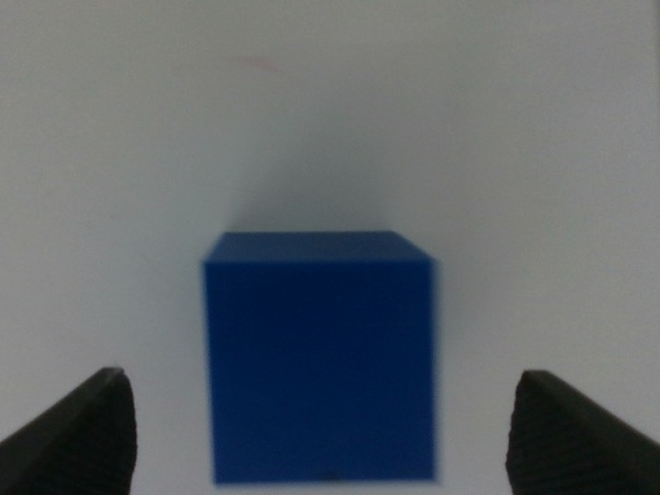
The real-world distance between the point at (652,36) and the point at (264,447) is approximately 5.9 in.
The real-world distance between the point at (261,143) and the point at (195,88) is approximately 0.9 in.
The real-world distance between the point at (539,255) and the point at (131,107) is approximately 4.8 in.
